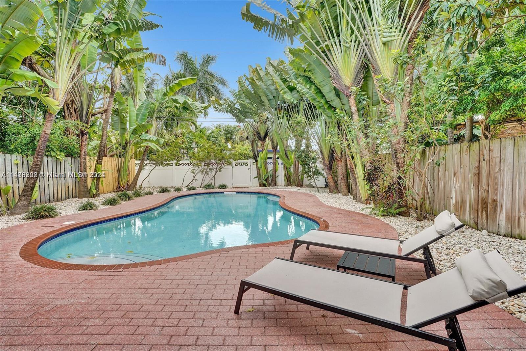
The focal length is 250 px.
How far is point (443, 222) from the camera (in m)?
3.125
